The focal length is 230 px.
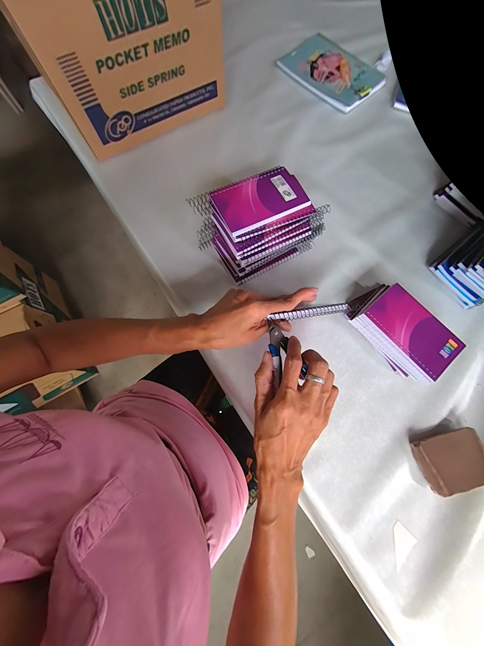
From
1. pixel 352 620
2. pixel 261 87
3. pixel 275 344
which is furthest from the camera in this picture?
pixel 352 620

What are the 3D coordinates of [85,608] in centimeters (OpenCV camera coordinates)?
(-7.2, 13.2, 10.6)

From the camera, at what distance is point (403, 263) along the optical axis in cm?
41.9

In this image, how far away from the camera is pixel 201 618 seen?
0.583 feet

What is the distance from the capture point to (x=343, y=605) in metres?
0.949

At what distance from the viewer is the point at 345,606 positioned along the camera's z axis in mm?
947

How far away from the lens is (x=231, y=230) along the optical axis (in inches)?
12.72

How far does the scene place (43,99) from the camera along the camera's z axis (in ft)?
1.879

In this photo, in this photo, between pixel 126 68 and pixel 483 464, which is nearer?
pixel 483 464

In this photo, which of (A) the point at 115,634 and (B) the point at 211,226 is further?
(B) the point at 211,226

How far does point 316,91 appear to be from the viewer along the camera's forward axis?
53.9 cm

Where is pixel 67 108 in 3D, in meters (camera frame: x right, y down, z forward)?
(-0.300, -0.369, 0.395)

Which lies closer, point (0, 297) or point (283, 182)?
point (283, 182)

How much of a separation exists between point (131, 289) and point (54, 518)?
1526mm

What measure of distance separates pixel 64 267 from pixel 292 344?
5.192ft

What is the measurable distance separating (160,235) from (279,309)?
285 millimetres

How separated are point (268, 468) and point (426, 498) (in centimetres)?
25.8

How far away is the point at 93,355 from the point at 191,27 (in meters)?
0.553

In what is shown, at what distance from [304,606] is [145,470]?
1311 millimetres

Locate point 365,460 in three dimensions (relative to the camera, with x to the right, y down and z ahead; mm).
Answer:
(175, 195, 325)

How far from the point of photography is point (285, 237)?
36.4 centimetres

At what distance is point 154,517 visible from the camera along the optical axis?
0.650 ft

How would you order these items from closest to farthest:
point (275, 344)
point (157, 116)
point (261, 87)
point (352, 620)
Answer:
1. point (275, 344)
2. point (157, 116)
3. point (261, 87)
4. point (352, 620)
